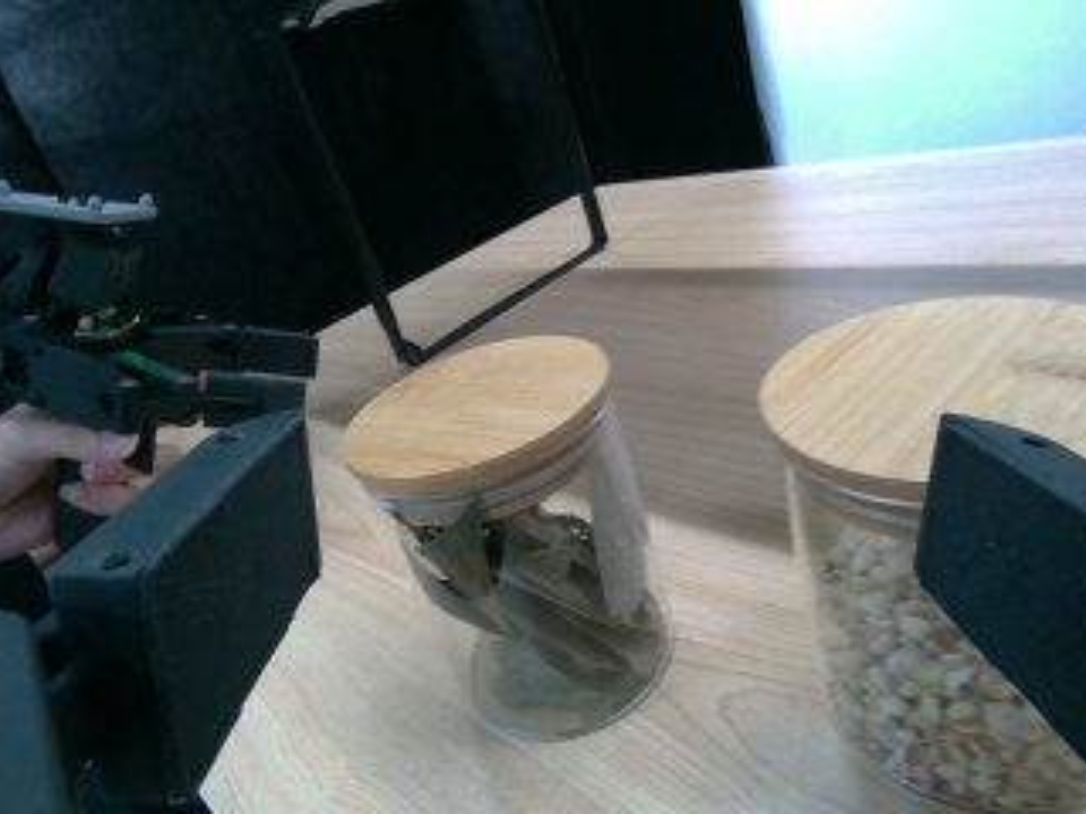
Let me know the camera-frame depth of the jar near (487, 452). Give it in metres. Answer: Approx. 0.153 metres
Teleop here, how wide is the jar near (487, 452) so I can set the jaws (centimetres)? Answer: Approx. 5.5 centimetres
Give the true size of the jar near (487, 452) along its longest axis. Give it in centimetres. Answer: Approx. 10.3 centimetres
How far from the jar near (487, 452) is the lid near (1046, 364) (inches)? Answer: Approx. 4.1 inches
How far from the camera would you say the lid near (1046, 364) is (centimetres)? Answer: Approx. 12.6 centimetres
